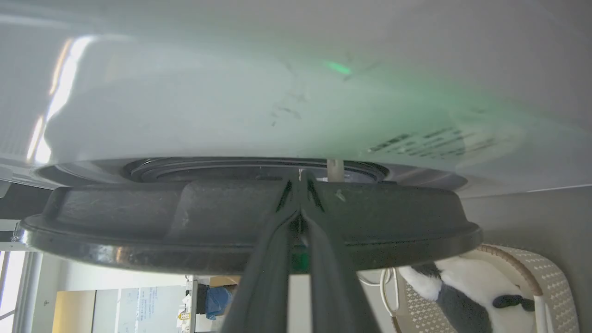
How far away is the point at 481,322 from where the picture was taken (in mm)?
359

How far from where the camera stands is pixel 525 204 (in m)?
0.40

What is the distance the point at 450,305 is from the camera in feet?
1.35

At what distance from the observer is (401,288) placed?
1.711 ft

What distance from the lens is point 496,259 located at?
345 mm

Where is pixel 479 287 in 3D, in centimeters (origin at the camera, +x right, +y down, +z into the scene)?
(31.8, 21.4, 37.4)

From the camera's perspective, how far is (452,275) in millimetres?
420

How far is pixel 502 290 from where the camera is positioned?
35.6 centimetres

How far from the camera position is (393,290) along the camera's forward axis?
52.4cm

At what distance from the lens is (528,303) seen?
1.108ft
